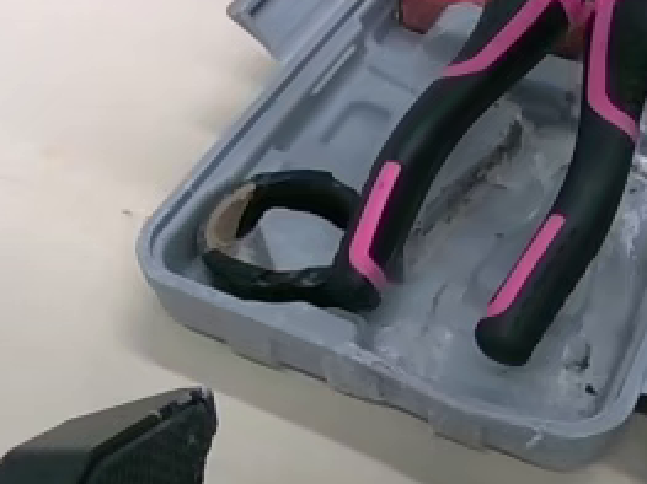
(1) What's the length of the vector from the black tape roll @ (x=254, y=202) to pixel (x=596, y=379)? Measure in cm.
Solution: 9.3
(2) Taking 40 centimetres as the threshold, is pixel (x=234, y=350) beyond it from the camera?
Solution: no
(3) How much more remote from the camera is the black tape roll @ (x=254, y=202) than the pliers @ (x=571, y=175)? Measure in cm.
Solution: 3.8
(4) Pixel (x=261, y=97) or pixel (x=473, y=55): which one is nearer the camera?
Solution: pixel (x=473, y=55)
